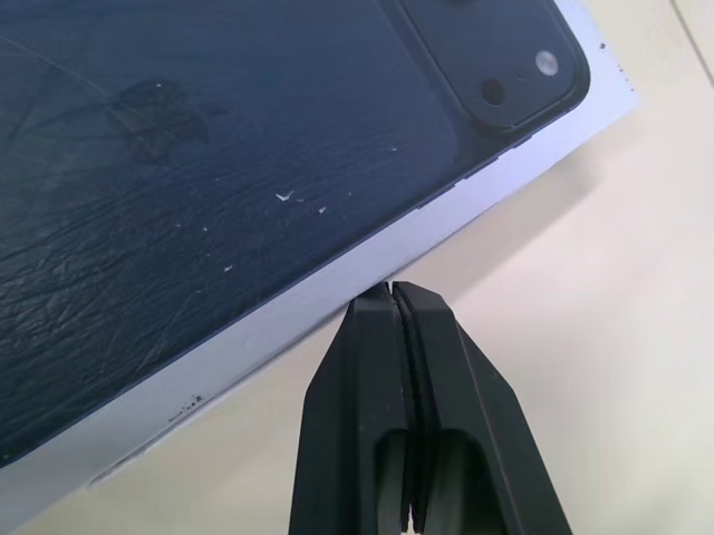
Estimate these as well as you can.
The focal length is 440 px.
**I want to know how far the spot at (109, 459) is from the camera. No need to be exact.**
72 millimetres

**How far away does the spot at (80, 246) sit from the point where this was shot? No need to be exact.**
77 millimetres

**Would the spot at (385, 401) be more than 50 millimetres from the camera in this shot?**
yes

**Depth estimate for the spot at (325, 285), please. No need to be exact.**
89 millimetres

